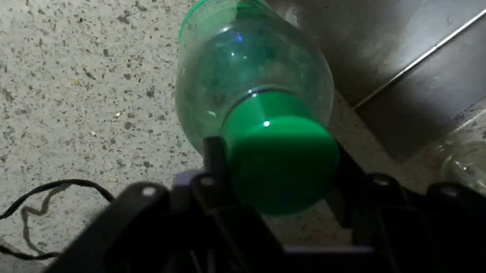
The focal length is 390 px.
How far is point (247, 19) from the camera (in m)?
0.198
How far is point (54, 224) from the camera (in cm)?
48.4
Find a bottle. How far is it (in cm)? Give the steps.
Position in the image: (248, 56)
Edge pixels: (176, 107), (333, 97)
Span in the image = sqrt((333 - 176)^2 + (107 - 97)^2) = 157 px
Physical span: about 7.9 cm
Distance = focal length * physical span / span in the image = 390 * 7.9 / 157 = 19.6 cm
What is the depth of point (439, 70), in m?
0.571
